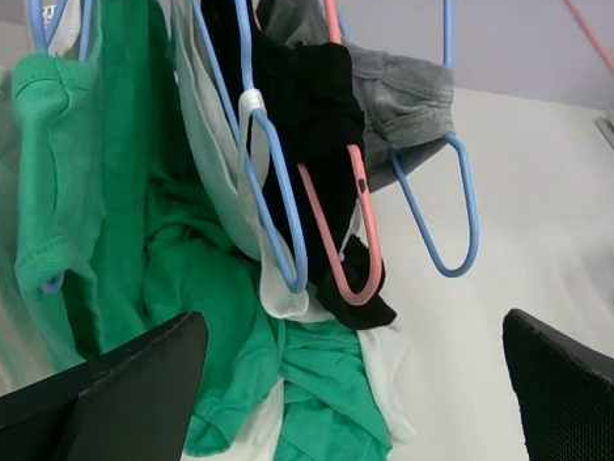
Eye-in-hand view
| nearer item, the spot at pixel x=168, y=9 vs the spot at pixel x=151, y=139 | the spot at pixel x=151, y=139 |
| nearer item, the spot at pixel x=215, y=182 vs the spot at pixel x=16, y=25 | the spot at pixel x=215, y=182 |
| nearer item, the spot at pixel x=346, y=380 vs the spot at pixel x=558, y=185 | the spot at pixel x=346, y=380 |
